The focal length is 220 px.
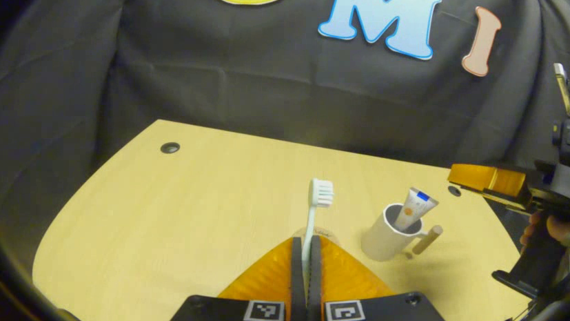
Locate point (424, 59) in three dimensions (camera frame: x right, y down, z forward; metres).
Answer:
(0.468, -0.388, 0.566)

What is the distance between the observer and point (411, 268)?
0.334m

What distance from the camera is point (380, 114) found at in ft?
2.373

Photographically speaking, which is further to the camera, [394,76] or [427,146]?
[427,146]

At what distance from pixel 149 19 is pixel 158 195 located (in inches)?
31.85

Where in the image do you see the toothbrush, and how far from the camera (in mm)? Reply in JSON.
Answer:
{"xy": [316, 199], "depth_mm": 163}

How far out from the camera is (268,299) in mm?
78

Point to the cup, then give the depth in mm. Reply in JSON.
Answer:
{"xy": [386, 234], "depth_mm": 323}

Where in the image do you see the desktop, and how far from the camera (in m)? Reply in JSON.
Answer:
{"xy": [175, 219], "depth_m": 0.388}

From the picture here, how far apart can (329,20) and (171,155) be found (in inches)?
27.29

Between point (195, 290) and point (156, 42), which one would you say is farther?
point (156, 42)

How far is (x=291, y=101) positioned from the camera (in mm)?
753

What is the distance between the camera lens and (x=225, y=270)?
317 millimetres

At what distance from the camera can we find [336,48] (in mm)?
643

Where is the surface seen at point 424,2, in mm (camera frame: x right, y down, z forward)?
(463, -611, 444)

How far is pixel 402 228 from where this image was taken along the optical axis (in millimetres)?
320

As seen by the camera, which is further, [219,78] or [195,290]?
[219,78]

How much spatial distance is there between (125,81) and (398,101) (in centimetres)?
113.3

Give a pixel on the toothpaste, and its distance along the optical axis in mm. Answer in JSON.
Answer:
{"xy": [416, 206], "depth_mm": 277}

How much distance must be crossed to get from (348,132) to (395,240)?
0.548m

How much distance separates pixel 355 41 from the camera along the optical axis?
613 millimetres
